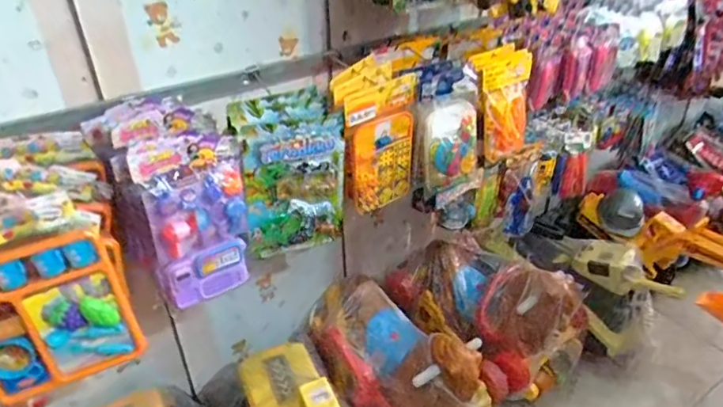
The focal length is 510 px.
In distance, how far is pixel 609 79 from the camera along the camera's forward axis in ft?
5.754

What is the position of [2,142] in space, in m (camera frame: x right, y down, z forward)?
(-0.715, -0.121, 1.008)

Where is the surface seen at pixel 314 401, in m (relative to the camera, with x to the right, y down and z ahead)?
(-0.122, 0.512, 1.307)

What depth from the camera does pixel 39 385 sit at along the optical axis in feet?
3.218

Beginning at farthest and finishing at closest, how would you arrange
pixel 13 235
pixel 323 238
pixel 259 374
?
pixel 259 374 → pixel 323 238 → pixel 13 235

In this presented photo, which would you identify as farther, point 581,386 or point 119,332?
point 581,386

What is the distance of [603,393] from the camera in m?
1.827

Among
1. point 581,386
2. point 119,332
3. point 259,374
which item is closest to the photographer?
point 119,332

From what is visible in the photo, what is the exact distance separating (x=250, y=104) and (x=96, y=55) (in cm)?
33.8

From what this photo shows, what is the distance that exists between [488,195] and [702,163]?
136.0 centimetres

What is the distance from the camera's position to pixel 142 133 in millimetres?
1039

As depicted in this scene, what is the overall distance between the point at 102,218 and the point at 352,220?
1034 millimetres

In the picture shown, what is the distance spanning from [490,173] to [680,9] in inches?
28.22

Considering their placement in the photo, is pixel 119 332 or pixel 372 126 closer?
pixel 119 332

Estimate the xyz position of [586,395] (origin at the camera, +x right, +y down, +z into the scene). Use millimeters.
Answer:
(809, 689, 1817)

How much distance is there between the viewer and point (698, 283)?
6.746ft

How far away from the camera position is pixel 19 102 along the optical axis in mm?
1067

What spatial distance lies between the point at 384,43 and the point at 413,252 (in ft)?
3.010

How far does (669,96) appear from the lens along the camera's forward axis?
1968 mm

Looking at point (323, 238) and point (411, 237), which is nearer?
point (323, 238)

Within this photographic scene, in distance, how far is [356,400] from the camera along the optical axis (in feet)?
5.246

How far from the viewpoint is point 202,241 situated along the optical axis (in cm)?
108.8

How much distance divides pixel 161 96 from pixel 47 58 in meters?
0.235
